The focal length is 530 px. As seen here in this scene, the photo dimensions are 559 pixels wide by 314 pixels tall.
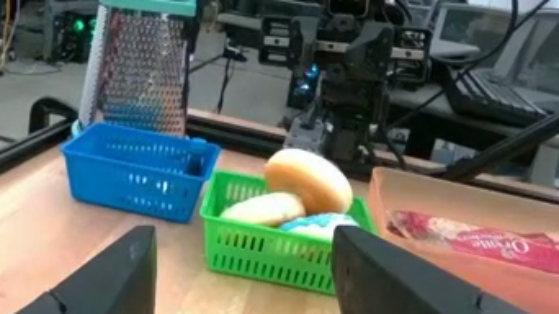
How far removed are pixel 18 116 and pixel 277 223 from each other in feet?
10.370

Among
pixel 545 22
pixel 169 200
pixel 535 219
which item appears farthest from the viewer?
pixel 545 22

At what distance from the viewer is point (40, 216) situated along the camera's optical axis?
1.568 ft

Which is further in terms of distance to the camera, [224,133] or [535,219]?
[224,133]

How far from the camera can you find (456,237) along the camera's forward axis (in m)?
0.539

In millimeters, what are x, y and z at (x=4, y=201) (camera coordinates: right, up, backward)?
(-272, -45, -489)

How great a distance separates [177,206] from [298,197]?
12.3 cm

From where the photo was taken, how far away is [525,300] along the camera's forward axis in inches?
17.84

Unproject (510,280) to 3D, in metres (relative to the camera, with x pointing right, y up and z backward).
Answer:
(0.178, -0.096, -0.448)

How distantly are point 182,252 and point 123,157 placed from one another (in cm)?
18.4

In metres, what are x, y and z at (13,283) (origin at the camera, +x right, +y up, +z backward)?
(-0.203, -0.098, -0.379)

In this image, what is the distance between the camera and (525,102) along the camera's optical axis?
3.377 feet

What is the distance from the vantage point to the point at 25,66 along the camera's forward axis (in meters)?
4.349

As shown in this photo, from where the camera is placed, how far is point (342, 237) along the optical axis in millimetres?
105

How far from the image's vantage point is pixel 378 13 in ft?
2.041

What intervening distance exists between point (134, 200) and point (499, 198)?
1.298ft

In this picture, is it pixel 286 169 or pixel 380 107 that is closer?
pixel 286 169

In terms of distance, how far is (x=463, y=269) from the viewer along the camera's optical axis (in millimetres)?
449

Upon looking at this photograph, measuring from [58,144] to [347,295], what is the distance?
629 mm

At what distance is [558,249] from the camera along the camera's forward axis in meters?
0.541

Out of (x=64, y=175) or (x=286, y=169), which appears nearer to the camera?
(x=286, y=169)

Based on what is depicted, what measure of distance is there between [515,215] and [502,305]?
0.589m

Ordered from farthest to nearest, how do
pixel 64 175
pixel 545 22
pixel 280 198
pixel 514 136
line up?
pixel 545 22 → pixel 514 136 → pixel 64 175 → pixel 280 198
